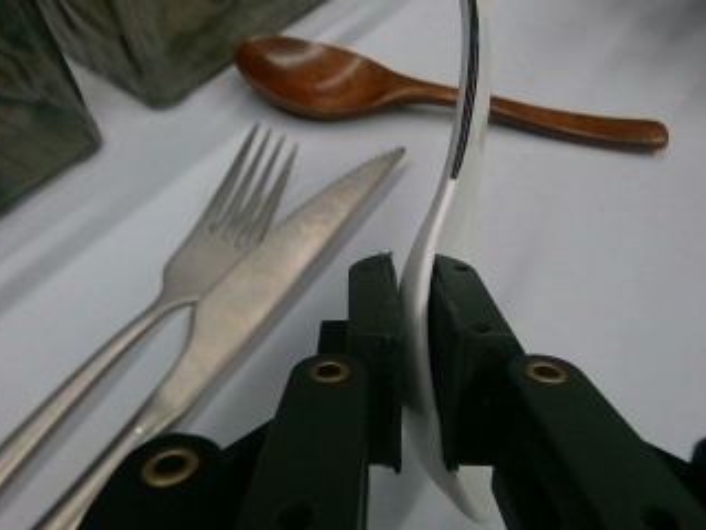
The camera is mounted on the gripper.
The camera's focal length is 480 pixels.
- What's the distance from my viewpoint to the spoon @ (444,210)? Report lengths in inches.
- Around 4 in.
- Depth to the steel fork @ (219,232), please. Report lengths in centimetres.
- Around 17 cm.
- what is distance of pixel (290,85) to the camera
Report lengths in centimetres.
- Around 19 cm.
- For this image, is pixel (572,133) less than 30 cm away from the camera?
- Yes.
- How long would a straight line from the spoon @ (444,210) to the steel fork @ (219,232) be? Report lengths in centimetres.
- Around 9 cm.
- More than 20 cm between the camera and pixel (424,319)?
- No.
